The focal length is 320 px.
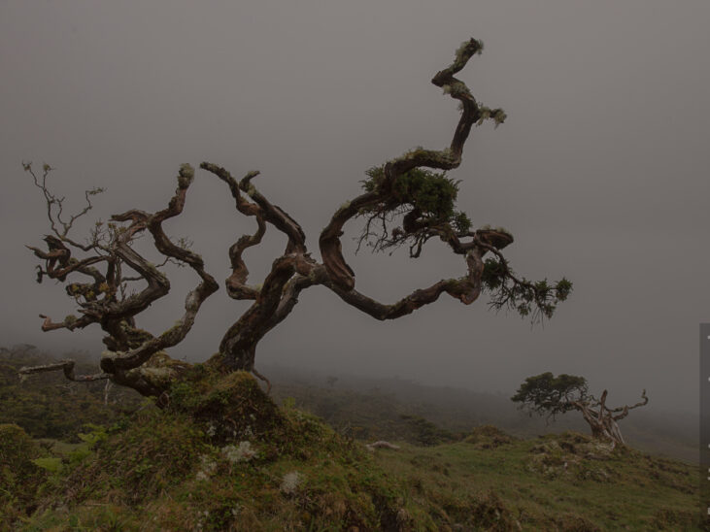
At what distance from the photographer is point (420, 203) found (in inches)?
323

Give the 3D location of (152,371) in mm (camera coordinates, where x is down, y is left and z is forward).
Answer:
(2840, 5488, 8767)

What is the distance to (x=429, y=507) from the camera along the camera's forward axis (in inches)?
340

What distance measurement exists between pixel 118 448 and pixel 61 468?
1643 millimetres

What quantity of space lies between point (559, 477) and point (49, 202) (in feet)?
93.8

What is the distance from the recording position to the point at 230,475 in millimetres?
5957

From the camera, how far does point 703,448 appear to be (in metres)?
46.1

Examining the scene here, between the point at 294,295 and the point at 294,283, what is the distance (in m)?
0.37

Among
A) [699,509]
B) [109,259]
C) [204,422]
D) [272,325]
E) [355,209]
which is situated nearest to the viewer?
[204,422]

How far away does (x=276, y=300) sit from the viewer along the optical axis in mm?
9560

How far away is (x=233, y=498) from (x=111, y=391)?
3866 cm

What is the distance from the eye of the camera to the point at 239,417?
7112 millimetres

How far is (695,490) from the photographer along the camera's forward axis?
18.7 m

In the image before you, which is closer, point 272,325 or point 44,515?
point 44,515

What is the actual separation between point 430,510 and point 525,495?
9783 mm

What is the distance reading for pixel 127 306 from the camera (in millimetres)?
9733

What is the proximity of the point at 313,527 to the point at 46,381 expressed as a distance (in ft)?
152

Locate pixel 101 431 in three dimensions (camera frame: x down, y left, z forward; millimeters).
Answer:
(3790, 5813, 7436)

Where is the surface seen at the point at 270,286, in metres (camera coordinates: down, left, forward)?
(0.61, 2.49, 9.56)

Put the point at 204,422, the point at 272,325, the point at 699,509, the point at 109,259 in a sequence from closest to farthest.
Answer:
the point at 204,422 → the point at 272,325 → the point at 109,259 → the point at 699,509

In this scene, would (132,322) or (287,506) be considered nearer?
(287,506)

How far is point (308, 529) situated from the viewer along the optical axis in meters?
5.28

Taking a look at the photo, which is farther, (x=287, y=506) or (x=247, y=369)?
(x=247, y=369)
